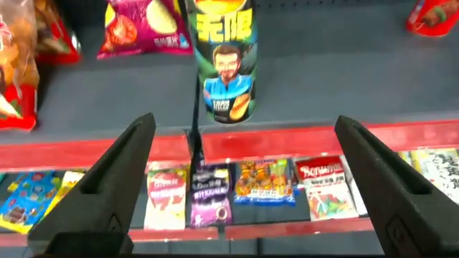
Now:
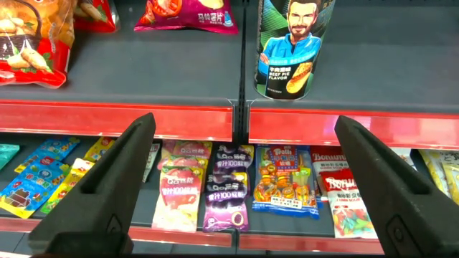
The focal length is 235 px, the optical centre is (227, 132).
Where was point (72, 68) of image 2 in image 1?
[41, 106]
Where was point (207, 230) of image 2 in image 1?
[195, 226]
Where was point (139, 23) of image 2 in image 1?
[100, 51]
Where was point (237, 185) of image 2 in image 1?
[219, 181]
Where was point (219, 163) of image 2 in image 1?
[201, 162]
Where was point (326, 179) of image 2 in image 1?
[301, 168]
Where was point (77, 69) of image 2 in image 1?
[46, 106]
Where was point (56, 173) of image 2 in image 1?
[48, 187]
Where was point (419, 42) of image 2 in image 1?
[361, 46]
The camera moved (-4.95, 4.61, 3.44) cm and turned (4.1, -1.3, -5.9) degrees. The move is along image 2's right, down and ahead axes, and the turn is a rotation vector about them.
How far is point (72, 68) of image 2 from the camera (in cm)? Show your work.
In image 1: (41, 106)
Lens distortion: small
Without the rotation = (41, 106) rotated by (-4.1, 1.3, 5.9) degrees = (54, 105)
Parallax in y = 105 - 68 = 37 px
Pixels from centre = 105 - 132 = -27 px
Depth = (focal length * move down - pixels from centre * move ahead) / parallax = (235 * 4.61 - (-27) * 3.44) / 37 = (1083.35 - (-92.88)) / 37 = 1176.23 / 37 = 31.8 cm
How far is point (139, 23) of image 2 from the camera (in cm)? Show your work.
In image 1: (100, 51)
Lens distortion: small
Without the rotation = (100, 51) rotated by (-4.1, 1.3, 5.9) degrees = (117, 58)
Parallax in y = 58 - 23 = 35 px
Pixels from centre = 58 - 132 = -74 px
Depth = (focal length * move down - pixels from centre * move ahead) / parallax = (235 * 4.61 - (-74) * 3.44) / 35 = (1083.35 - (-254.56)) / 35 = 1337.91 / 35 = 38.2 cm
